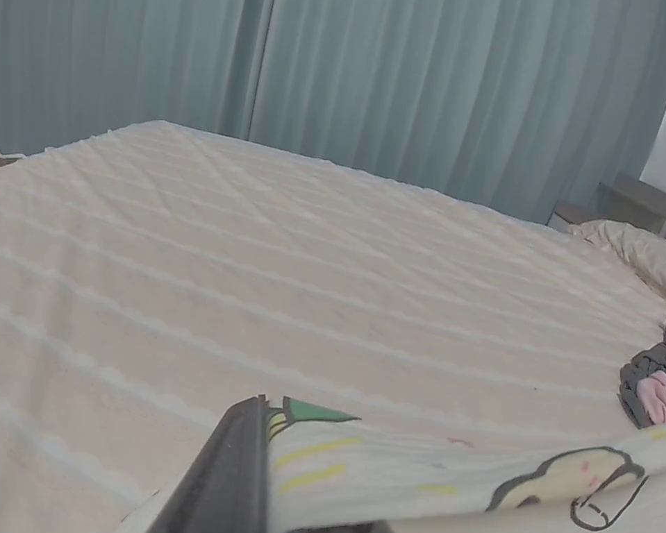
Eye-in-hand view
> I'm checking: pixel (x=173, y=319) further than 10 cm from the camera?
Yes.
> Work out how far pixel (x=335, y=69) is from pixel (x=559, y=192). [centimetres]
108.8 cm.
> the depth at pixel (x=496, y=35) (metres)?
1.106 m.
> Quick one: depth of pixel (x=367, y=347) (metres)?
0.398 m.
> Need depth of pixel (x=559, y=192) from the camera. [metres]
1.451 m.
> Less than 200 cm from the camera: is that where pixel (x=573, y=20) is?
Yes.
